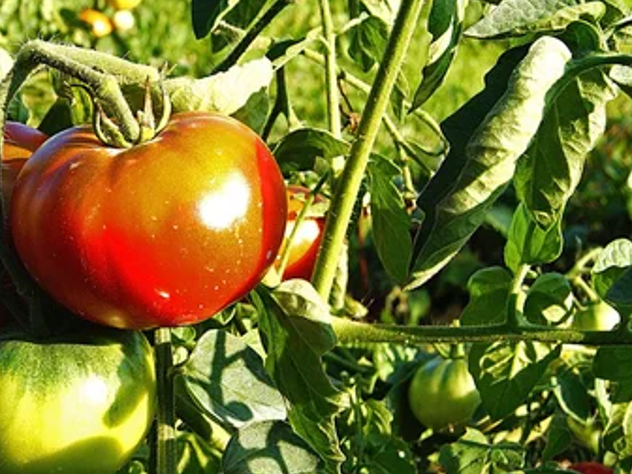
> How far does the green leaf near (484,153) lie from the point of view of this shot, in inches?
Roughly 23.1 inches from the viewpoint.
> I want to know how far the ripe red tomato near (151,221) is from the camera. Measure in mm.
It's roughly 649 millimeters from the lens.
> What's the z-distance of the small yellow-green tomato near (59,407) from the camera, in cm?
Close to 66.4 centimeters.
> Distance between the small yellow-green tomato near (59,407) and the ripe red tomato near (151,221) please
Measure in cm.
That's roughly 6.8 centimeters.
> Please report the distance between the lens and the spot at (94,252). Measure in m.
It's roughly 0.650 meters from the lens.
